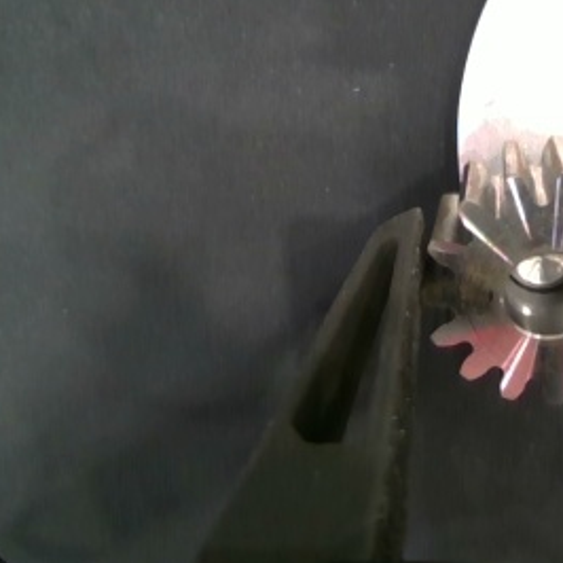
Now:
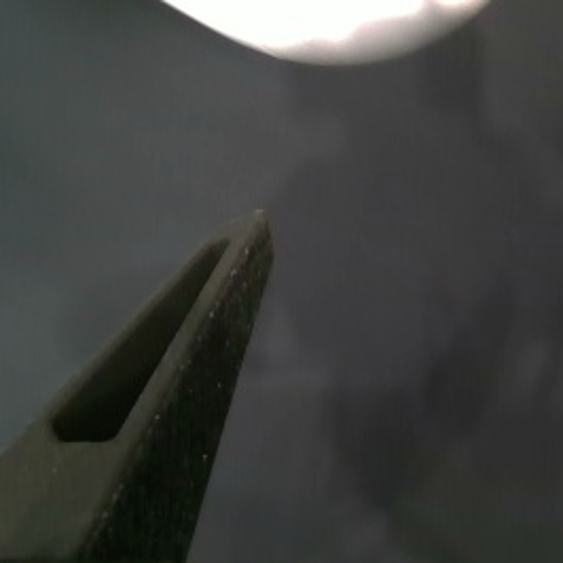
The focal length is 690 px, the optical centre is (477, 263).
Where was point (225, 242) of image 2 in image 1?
on the gripper
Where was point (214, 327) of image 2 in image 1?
on the gripper
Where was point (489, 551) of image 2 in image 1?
out of view
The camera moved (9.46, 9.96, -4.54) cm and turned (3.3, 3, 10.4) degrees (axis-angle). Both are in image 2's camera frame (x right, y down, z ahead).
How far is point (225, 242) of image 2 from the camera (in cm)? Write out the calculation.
Match in image 1: it moves with the camera, so can't triangulate
Estimated depth ≈ 11.1 cm
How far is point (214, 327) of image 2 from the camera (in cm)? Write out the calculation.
Match in image 1: it moves with the camera, so can't triangulate
Estimated depth ≈ 9.6 cm
